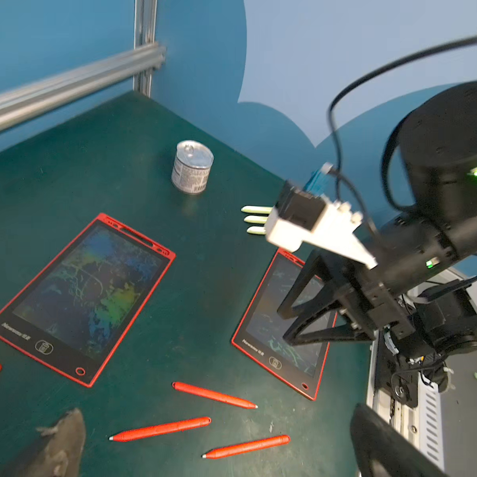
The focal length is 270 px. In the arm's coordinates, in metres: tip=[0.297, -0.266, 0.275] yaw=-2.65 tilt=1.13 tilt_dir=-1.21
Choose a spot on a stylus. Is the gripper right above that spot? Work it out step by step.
Stylus: pixel (180, 386)
Where the gripper would land: (155, 454)
Gap right in the picture ≈ 0.022 m
Gap up in the picture ≈ 0.066 m
Picture right, in the arm's axes = (cos(yaw), sin(yaw)) = (cos(-2.65), sin(-2.65)) = (-0.882, -0.472)
Picture up, in the arm's axes = (-sin(yaw), cos(yaw)) = (0.472, -0.882)
Move = gap right · picture right + gap up · picture up = 0.022 · (-0.882, -0.472) + 0.066 · (0.472, -0.882) = (0.012, -0.069) m
New position = tip + move = (0.297, -0.266) + (0.012, -0.069) = (0.309, -0.335) m
Length of the move = √(0.012² + (-0.069)²) = 0.070 m
Lined up (within 0.02 m)? 0.070 ≥ 0.02, so no
